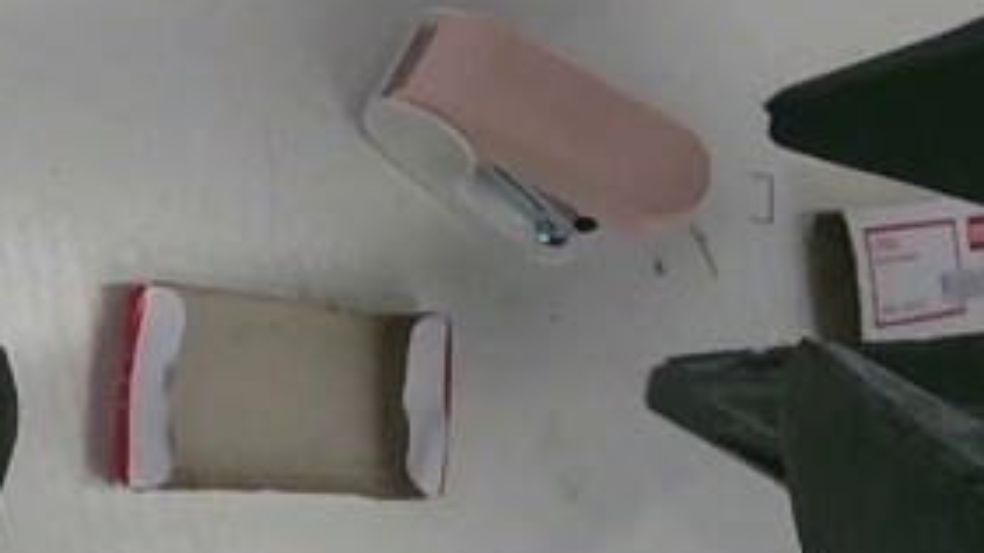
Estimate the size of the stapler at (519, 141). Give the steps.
Actual size ≈ 6.5 cm
Opposite edges: (392, 70), (672, 227)
Size in pixels = √((672 − 392)² + (227 − 70)²) = 321 px
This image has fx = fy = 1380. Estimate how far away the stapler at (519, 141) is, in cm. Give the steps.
Depth = focal length × actual size ÷ size in pixels = 1380 × 6.5 ÷ 321 = 27.9 cm
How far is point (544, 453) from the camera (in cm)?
31.3
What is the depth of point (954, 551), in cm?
10.2
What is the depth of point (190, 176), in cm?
27.3
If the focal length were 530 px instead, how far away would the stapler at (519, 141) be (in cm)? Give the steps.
Depth = focal length × actual size ÷ size in pixels = 530 × 6.5 ÷ 321 = 10.7 cm
